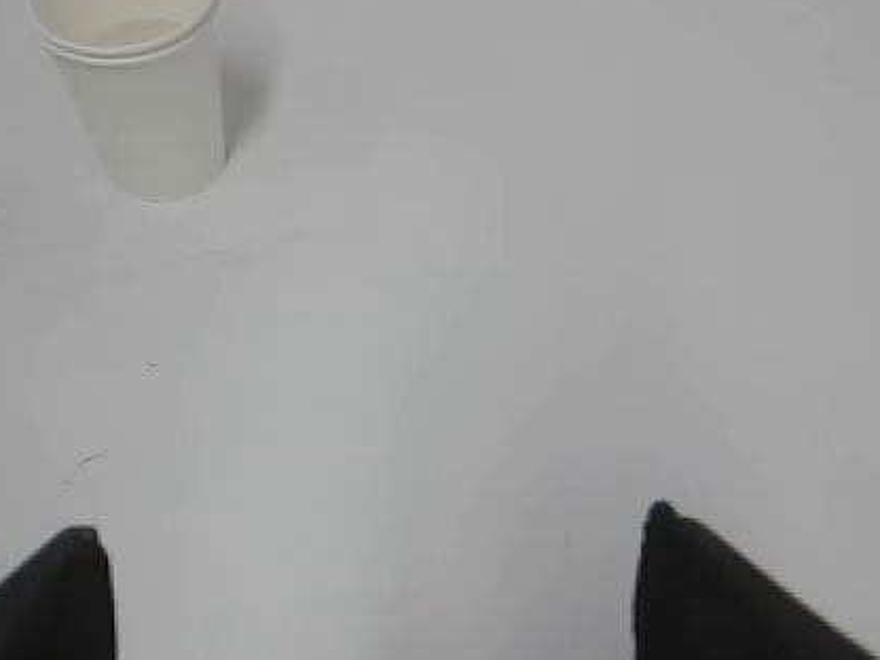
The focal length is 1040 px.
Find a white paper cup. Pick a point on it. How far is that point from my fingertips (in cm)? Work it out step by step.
Where the fingertips would meet: at (373, 591), depth ≈ 12.1 cm
White paper cup: at (121, 9), depth ≈ 40.8 cm
Forward = object depth − fingertip depth = 40.8 − 12.1 = 28.7 cm
Right of the fingertips ≈ -10.1 cm
Down from the fingertips ≈ -16.8 cm
Distance = √(forward² + right² + down²) = √(28.7² + (-10.1)² + (-16.8)²) = 34.8 cm
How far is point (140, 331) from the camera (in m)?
0.410
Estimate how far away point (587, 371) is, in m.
0.395
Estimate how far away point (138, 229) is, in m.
0.440
